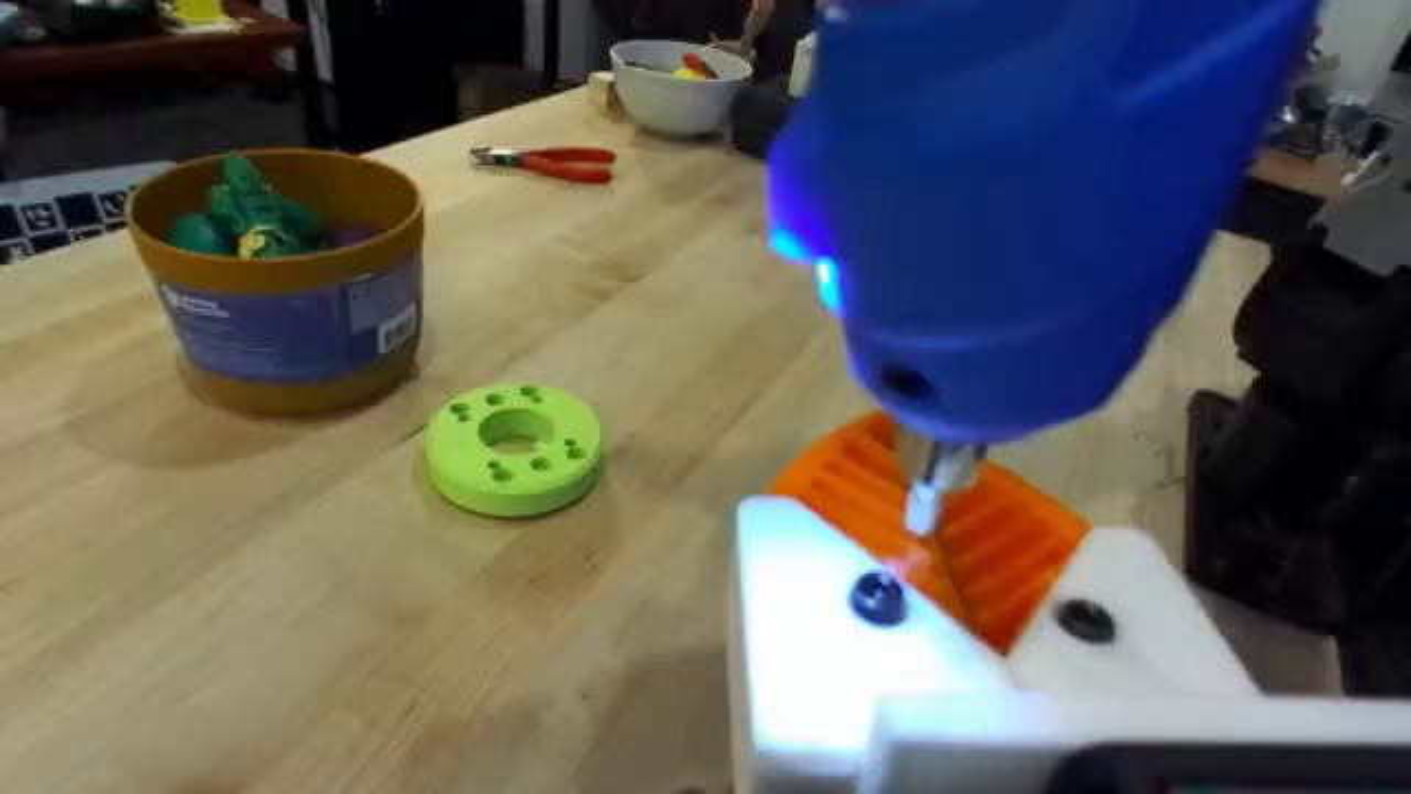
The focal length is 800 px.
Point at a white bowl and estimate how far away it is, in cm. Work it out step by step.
Location: (673, 87)
Endpoints: (616, 88), (739, 88)
Span in pixels = 739 - 616 = 123 px
Actual span ≈ 12.8 cm
Depth = focal length × actual span / span in pixels = 800 × 12.8 / 123 = 83.3 cm
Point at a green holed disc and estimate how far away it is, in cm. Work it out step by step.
Location: (512, 448)
Endpoints: (424, 449), (605, 449)
Span in pixels = 605 - 424 = 181 px
Actual span ≈ 8.7 cm
Depth = focal length × actual span / span in pixels = 800 × 8.7 / 181 = 38.5 cm
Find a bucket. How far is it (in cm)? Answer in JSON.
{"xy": [283, 283], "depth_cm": 36.8}
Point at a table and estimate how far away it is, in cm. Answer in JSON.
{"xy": [334, 596], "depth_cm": 33.7}
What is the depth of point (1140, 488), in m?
0.47
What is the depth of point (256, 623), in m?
0.32
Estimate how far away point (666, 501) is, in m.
0.41
